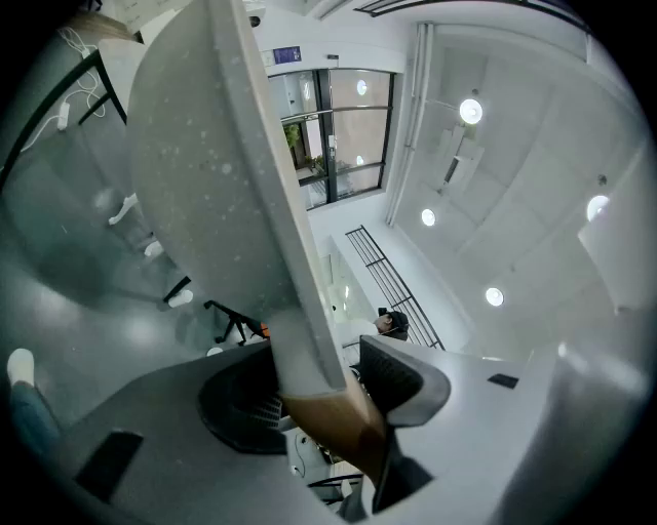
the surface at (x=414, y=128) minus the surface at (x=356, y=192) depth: -5.7 ft
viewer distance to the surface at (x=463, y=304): 11.3 ft
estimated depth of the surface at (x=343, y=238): 15.7 ft
